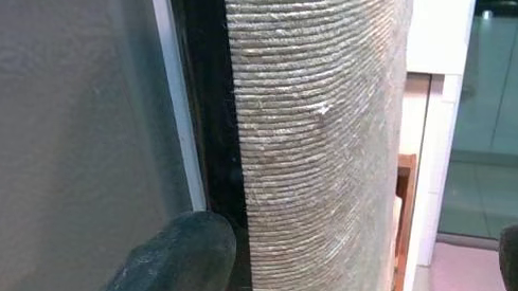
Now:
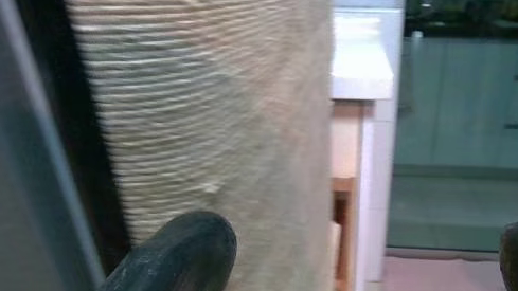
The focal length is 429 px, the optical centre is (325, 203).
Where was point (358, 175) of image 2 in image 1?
[419, 153]
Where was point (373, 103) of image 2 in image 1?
[442, 78]
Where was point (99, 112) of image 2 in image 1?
[226, 14]
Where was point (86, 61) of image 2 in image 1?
out of view
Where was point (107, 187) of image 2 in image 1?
[224, 97]
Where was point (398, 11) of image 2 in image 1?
out of view
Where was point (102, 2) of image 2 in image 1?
out of view
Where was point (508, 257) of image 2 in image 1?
on the gripper
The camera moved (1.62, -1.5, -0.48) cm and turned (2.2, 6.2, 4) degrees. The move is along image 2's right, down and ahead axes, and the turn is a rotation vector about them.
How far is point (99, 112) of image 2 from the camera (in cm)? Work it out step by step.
Same point in image 1: (226, 14)
Lens distortion: small
Without the rotation = (226, 14) rotated by (-2.2, -6.2, -4) degrees = (165, 37)
Disparity in y = 37 − 112 = -75 px
Pixels from centre = 37 − 203 = -166 px
Depth = (focal length × move down − pixels from centre × move ahead) / disparity = (429 × (-1.5) − (-166) × (-0.48)) / (-75) = (-643.5 − 79.68) / (-75) = -723.18 / (-75) = 9.6 cm
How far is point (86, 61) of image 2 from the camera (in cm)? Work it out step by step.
Same point in image 1: out of view, so can't triangulate
Depth by eye ≈ 8.9 cm
